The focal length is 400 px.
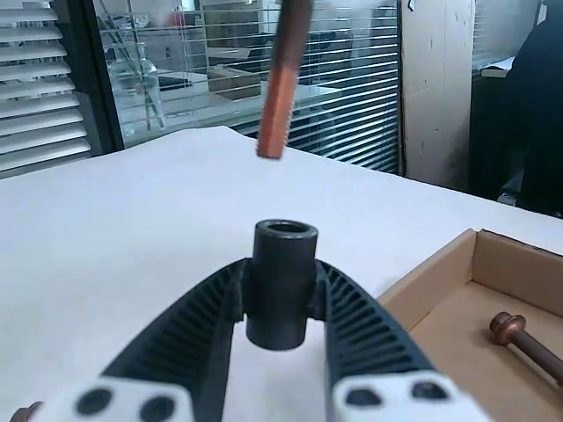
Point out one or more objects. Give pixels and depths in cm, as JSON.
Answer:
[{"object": "sleeve", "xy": [280, 285], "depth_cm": 11.9}]

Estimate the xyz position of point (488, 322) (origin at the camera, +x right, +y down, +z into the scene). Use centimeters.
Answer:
(13.0, 7.2, 25.9)

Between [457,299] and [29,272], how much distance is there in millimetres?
320

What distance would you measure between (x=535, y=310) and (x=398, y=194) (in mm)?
202

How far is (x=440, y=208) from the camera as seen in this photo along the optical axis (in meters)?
0.413

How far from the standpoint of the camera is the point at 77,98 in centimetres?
74.2

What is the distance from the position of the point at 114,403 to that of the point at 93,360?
0.614 ft

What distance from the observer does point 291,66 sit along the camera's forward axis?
11.4 centimetres

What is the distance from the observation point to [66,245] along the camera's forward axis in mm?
343

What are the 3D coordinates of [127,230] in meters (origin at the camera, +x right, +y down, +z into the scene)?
(-0.148, 0.018, 0.367)

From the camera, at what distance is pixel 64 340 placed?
0.245 m

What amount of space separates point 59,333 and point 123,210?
6.86 inches

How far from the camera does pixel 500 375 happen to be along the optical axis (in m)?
0.221

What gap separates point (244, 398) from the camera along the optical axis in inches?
8.24

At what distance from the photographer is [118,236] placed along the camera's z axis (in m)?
0.358

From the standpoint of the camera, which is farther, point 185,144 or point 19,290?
point 185,144

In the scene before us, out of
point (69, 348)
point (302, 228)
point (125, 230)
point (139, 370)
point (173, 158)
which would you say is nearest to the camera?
point (139, 370)

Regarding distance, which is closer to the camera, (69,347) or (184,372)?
(184,372)
